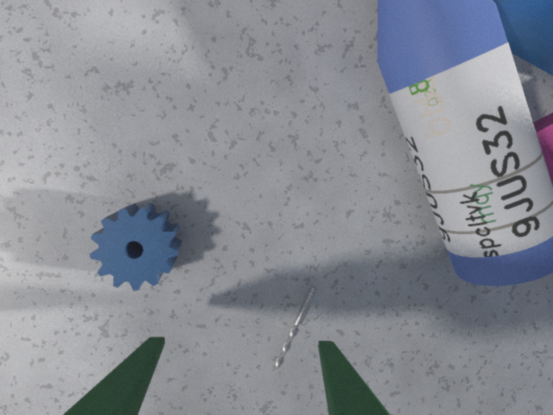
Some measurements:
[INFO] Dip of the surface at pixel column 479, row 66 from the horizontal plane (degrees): 4
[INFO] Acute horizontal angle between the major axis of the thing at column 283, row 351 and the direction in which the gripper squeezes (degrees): 66
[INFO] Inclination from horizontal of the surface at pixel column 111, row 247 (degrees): 0
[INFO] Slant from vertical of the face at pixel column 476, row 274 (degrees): 22
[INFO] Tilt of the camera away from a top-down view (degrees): 11
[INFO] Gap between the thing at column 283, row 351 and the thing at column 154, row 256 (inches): 2.7
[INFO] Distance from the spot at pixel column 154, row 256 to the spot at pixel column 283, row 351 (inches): 3.4
